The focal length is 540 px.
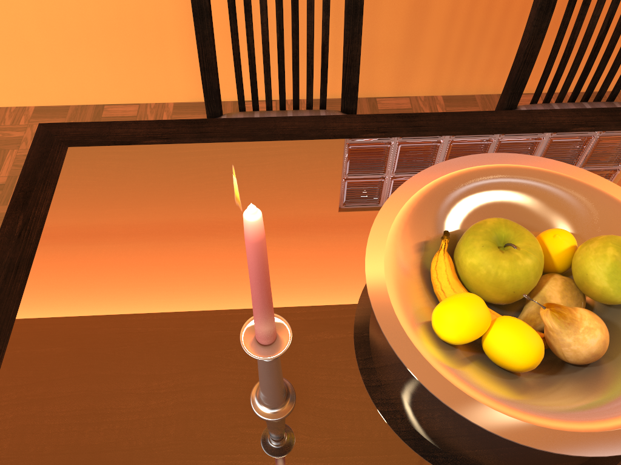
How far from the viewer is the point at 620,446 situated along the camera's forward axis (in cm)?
42

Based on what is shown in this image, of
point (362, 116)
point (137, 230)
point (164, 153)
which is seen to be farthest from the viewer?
point (362, 116)

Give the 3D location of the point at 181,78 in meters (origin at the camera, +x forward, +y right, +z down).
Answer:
(1.60, -0.38, -0.46)

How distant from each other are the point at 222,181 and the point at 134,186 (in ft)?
0.36

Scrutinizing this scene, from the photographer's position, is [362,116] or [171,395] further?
[362,116]

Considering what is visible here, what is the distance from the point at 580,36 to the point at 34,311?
160 cm

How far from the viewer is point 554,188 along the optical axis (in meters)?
0.60

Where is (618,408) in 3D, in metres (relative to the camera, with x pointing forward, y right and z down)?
(0.45, 0.26, 0.15)

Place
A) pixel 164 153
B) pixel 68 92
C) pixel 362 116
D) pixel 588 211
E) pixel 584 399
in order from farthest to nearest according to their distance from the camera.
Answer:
1. pixel 68 92
2. pixel 362 116
3. pixel 164 153
4. pixel 588 211
5. pixel 584 399

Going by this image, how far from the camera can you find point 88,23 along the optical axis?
4.73 ft

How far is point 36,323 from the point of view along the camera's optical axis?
56 centimetres

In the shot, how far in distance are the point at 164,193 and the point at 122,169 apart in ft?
0.24

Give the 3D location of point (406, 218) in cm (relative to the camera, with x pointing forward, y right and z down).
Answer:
(56, 10, -1)

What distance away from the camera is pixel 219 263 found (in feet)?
2.01

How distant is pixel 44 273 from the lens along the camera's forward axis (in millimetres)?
599

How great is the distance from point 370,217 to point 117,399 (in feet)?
1.13

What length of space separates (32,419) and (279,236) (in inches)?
12.2

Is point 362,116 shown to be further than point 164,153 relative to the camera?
Yes

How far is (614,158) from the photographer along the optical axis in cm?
72

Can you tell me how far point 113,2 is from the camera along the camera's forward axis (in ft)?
4.59

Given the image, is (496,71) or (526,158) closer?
(526,158)

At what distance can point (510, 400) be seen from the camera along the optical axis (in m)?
0.45

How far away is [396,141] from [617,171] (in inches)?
11.5
